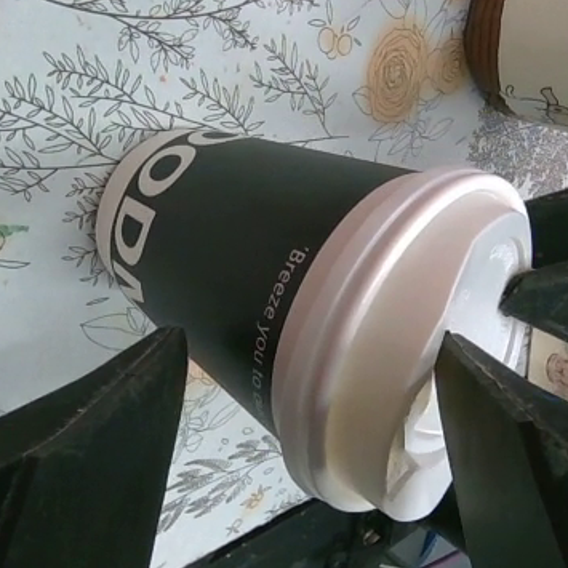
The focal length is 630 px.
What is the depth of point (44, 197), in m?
0.19
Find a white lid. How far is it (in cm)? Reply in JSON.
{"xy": [418, 264], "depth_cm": 13.0}
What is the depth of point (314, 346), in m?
0.13
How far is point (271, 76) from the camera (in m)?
0.23
